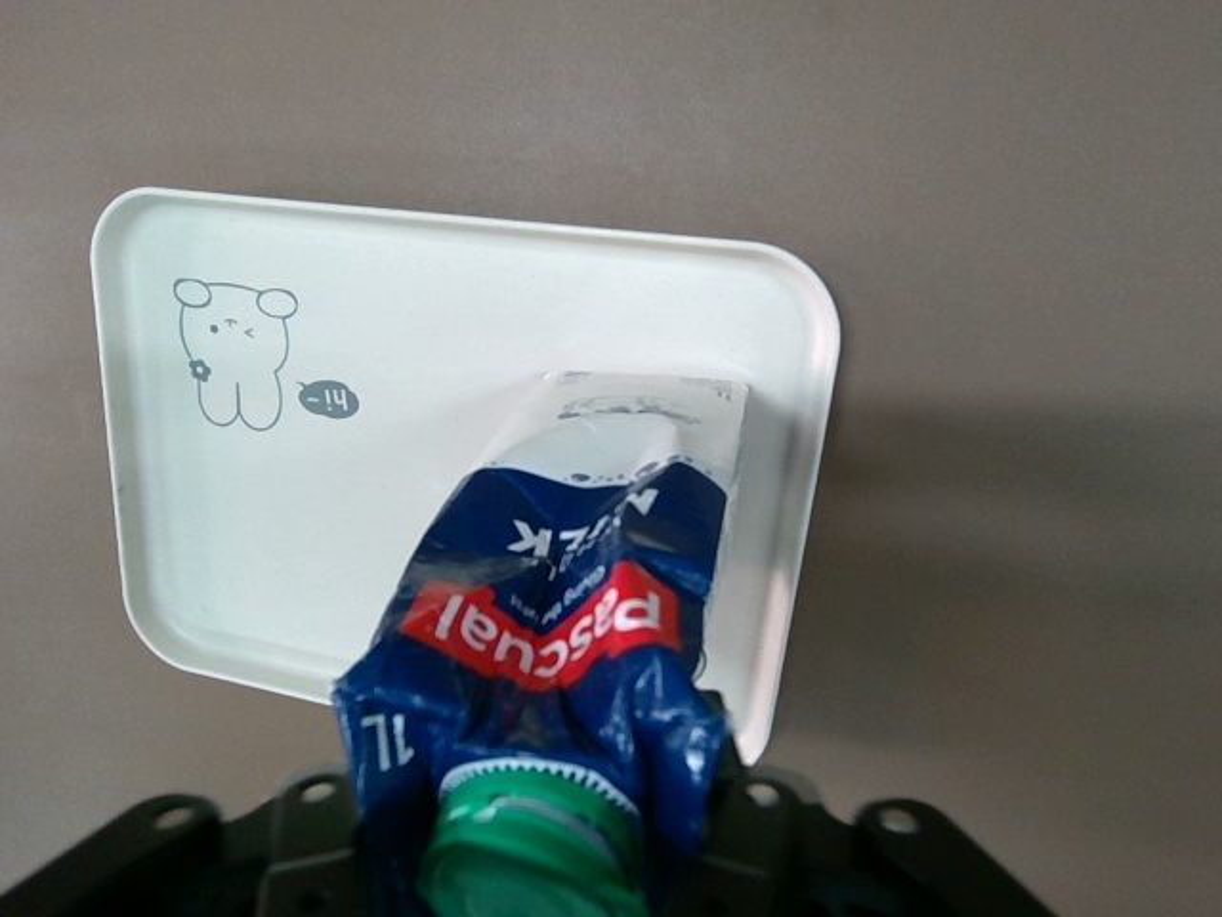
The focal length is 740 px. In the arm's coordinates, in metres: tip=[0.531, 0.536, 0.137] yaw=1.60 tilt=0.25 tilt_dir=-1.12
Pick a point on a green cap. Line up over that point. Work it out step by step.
Green cap: pixel (527, 841)
Spot straight below the gripper: (665, 535)
Error right in the picture ~ 0.015 m (as if seen from straight overhead; perspective puts the point's pixel left of the landing spot)
Error up in the picture ~ 0.027 m (as if seen from straight overhead; perspective puts the point's pixel below the landing spot)
Picture right, in the arm's axes = (cos(yaw), sin(yaw)) = (cos(1.60), sin(1.60)) = (-0.029, 1.000)
Picture up, in the arm's axes = (-sin(yaw), cos(yaw)) = (-1.000, -0.029)
Move = error right * picture right + error up * picture up = 0.015 * (-0.029, 1.000) + 0.027 * (-1.000, -0.029) = (-0.027, 0.014) m
Goal = tip + move = (0.531, 0.536) + (-0.027, 0.014) = (0.504, 0.550) m
Distance to move = sqrt((-0.027)**2 + 0.014**2) = 0.030 m
Already lined up (within 0.02 m)? 0.030 >= 0.02, so no
